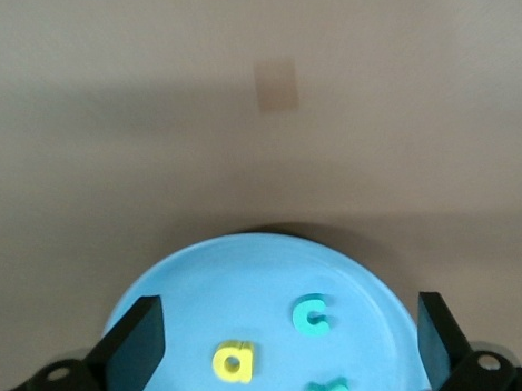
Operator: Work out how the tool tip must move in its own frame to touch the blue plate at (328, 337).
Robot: Right: 1.5 centimetres, then down: 7.1 centimetres, then forward: 10.1 centimetres.
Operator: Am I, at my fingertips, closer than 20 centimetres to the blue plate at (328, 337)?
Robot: Yes.
